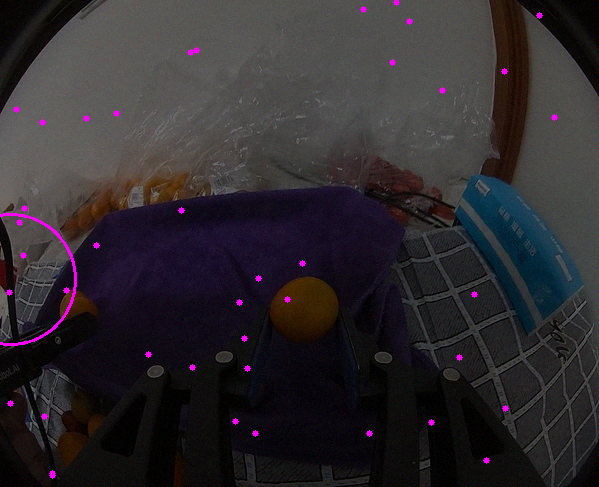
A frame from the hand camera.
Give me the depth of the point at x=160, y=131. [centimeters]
24.9
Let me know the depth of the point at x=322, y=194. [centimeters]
22.0
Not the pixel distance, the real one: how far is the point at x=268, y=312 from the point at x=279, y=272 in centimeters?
7.7
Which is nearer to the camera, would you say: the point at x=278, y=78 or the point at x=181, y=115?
point at x=278, y=78
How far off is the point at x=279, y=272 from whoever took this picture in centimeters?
18.7
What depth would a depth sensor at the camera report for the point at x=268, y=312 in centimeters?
11.1
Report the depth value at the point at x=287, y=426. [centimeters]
8.0
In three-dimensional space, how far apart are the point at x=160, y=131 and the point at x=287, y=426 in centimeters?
36.3
